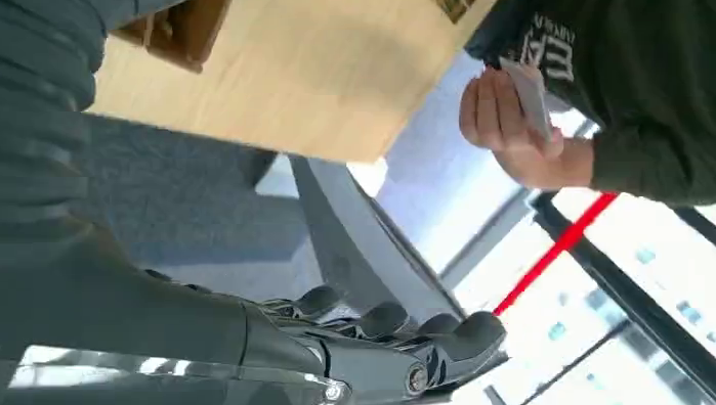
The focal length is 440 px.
Tell me how far it is between point (619, 328) and point (285, 236).
[a] 3.50 meters
[b] 2.37 meters
[c] 1.61 meters
b
Camera-to-point (546, 26) range?
[a] 0.80 meters
[b] 1.63 meters
a
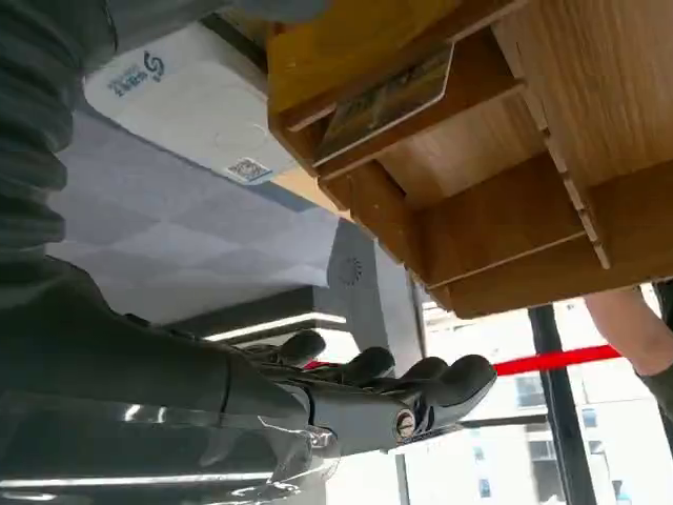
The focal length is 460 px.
Tell me how far it is between point (595, 261) and the card at (388, 101).
[a] 0.35 meters
[b] 0.16 meters
b
Camera-to-card at (388, 101) range?
[a] 0.11 meters
[b] 0.07 meters
[c] 0.16 meters
c
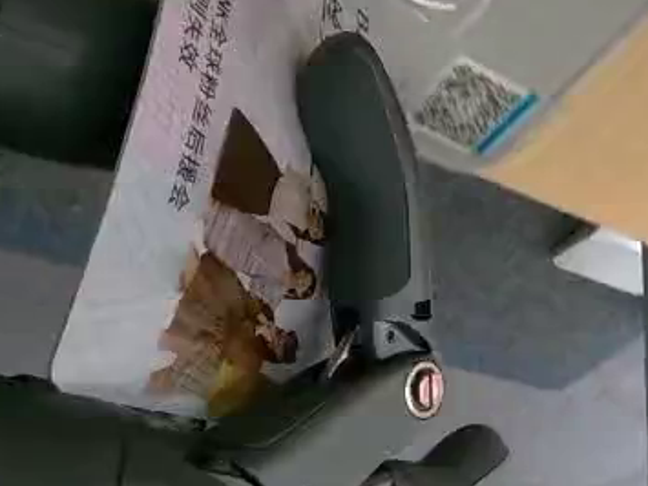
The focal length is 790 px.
Tell me how far it is between point (398, 63) and point (566, 307).
[a] 1.60 meters
[b] 2.32 meters
[c] 3.36 meters
a
Camera-to-point (630, 380) range?
[a] 6.71 meters
[b] 12.41 meters
[c] 3.63 meters
[d] 1.96 meters
d
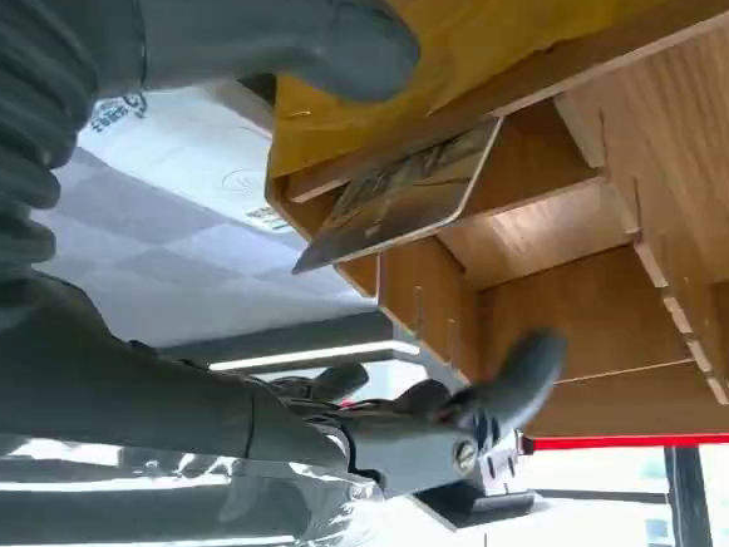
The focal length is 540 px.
Tell me how far it is between point (246, 267) and the card at (399, 192).
[a] 4.50 meters
[b] 2.77 meters
b
Camera-to-card at (399, 192) range?
[a] 0.14 meters
[b] 0.20 meters
a
